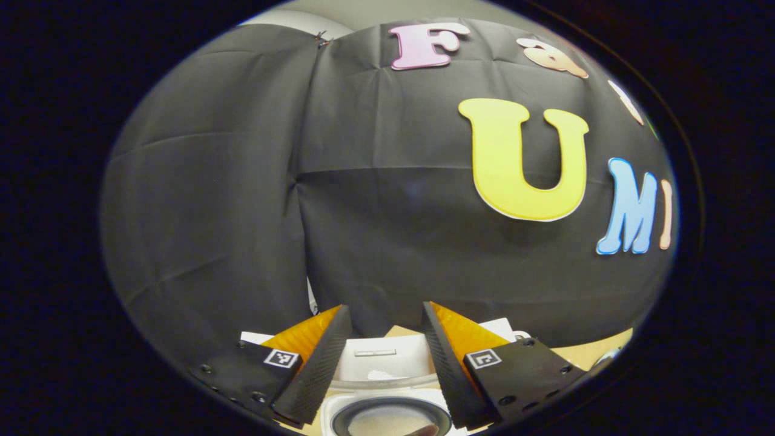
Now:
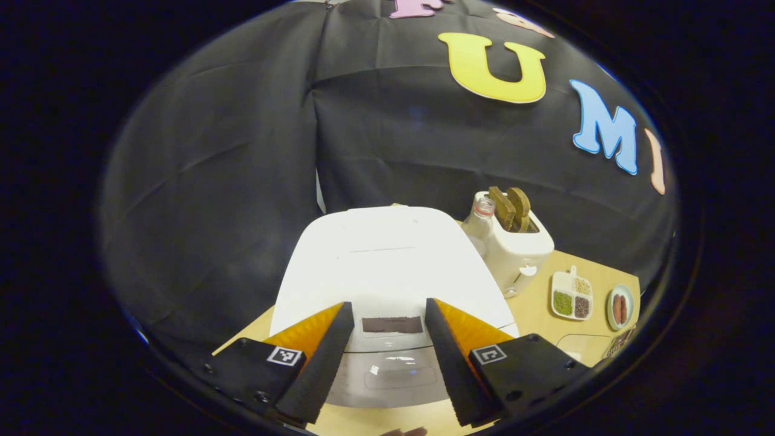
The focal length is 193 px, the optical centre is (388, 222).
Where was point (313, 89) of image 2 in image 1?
[299, 184]
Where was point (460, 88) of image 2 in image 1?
[484, 206]
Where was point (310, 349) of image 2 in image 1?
on the gripper
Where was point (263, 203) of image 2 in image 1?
[255, 321]
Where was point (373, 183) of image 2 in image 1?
[374, 308]
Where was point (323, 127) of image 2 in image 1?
[312, 238]
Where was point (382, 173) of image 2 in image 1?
[383, 300]
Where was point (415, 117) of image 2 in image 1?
[422, 244]
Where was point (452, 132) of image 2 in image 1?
[466, 263]
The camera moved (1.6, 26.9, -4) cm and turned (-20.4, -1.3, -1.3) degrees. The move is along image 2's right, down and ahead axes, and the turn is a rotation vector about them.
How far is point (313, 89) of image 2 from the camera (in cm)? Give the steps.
In image 1: (299, 184)
Lens distortion: too large to triangulate
Depth ≈ 57.1 cm
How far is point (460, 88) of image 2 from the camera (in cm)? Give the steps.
In image 1: (484, 206)
Lens distortion: too large to triangulate
Depth ≈ 40.9 cm
